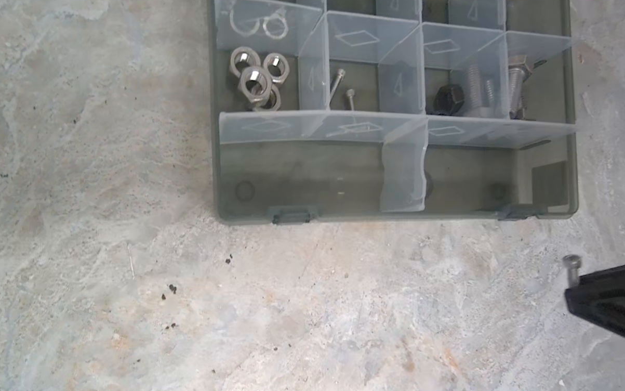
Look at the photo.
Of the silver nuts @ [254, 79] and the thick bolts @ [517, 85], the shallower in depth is the silver nuts.
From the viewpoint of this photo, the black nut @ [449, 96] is thirty-three centimetres away.
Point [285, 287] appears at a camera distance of twenty-seven centimetres.
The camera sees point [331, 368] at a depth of twenty-eight centimetres.
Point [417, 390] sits thirty centimetres from the camera.
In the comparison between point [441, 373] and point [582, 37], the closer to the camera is point [441, 373].
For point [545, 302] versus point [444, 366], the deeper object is point [545, 302].
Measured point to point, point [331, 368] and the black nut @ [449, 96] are twenty-four centimetres apart.
